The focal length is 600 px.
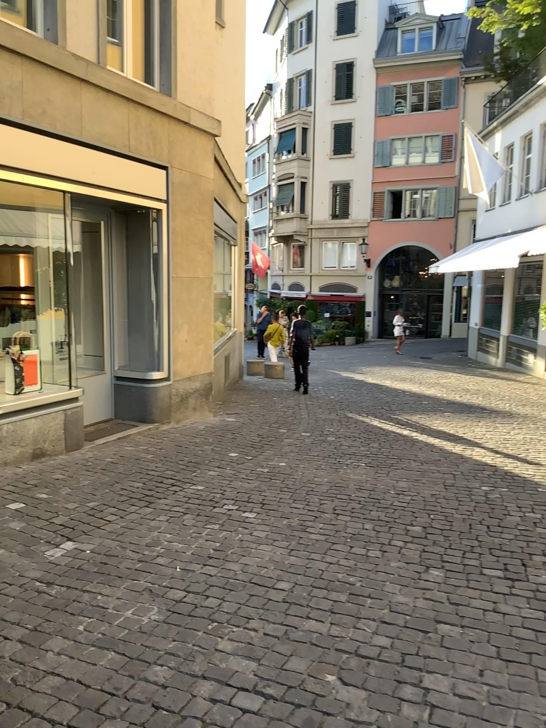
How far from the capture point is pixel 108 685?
219 centimetres

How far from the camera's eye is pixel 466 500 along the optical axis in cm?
442

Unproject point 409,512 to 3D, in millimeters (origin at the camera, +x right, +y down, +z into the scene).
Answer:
(950, 1076, 4164)

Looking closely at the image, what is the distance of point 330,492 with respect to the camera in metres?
4.59

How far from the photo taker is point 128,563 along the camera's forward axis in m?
3.22

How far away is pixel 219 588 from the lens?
2949 millimetres

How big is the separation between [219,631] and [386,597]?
33.3 inches

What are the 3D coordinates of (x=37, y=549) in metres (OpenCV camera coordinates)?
(-1.32, 1.08, 3.39)

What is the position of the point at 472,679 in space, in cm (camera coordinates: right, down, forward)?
(75, 121, 225)

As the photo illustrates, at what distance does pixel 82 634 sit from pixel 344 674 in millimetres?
1089

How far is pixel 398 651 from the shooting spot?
2.43 meters

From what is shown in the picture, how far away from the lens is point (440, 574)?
317 centimetres

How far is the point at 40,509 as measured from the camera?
4004 millimetres

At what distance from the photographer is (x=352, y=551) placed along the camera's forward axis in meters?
3.45
